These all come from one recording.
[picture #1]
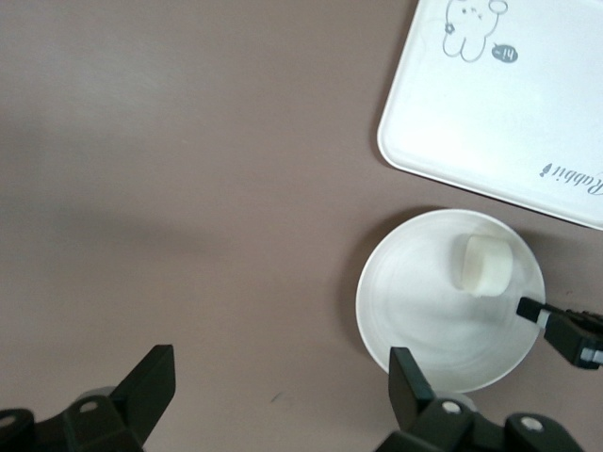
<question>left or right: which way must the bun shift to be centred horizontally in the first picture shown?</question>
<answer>left</answer>
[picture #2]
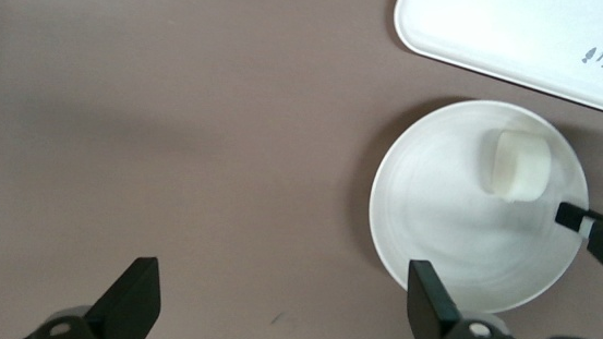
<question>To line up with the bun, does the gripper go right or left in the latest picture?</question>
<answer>right</answer>
